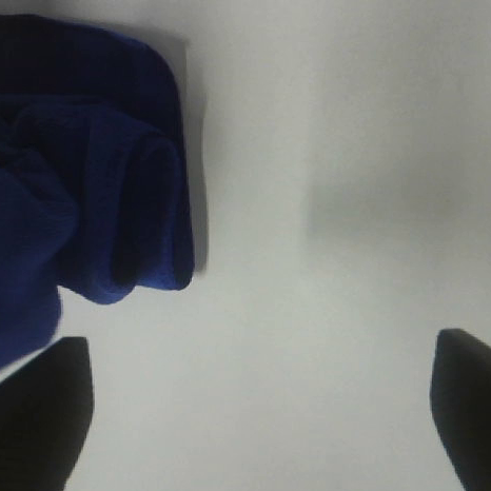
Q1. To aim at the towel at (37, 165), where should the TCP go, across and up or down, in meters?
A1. The in-plane displacement between the gripper axis and the towel at (37, 165) amounts to 0.073m to the left and 0.030m up.

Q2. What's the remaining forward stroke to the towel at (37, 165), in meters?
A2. In the pointing direction, the distance still to close between the jaws and the towel at (37, 165) is 0.075m.

